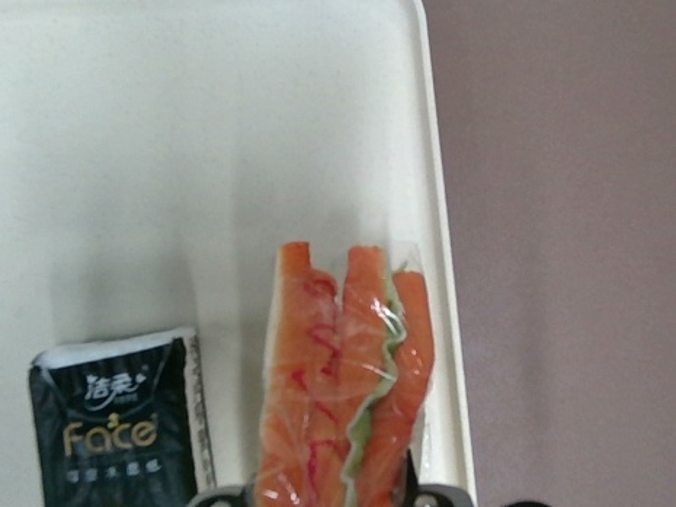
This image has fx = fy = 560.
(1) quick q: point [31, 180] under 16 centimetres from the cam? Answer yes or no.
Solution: No.
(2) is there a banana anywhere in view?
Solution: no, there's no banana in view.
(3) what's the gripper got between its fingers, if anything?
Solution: it looks like it has the clear-wrapped orange item with the wavy green strip between its fingers.
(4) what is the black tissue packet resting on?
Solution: it's resting on the pale tray.
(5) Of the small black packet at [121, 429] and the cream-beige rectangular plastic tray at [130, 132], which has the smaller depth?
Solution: The small black packet.
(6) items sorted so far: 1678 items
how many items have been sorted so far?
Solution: 1678 items have been sorted so far.
